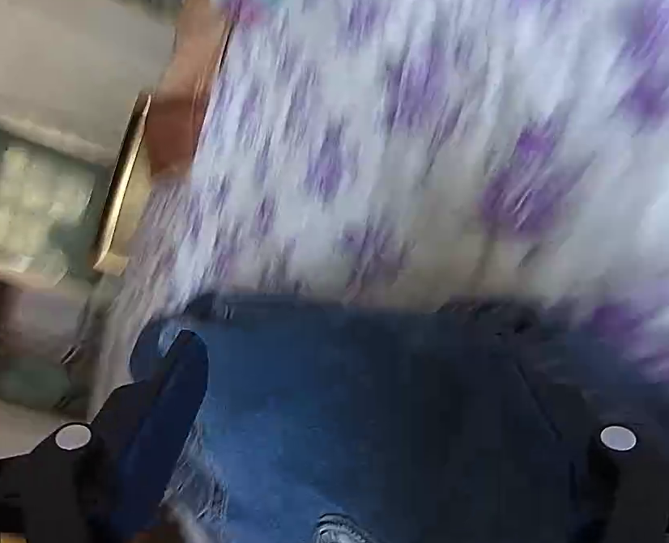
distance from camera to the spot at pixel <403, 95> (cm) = 25.1
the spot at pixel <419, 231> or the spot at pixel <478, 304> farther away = spot at pixel <419, 231>
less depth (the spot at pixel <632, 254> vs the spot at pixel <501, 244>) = spot at pixel <632, 254>
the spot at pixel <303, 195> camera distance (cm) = 31.8
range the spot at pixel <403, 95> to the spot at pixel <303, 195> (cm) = 9.9
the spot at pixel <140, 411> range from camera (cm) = 8.6
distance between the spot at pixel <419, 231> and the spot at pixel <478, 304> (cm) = 5.2
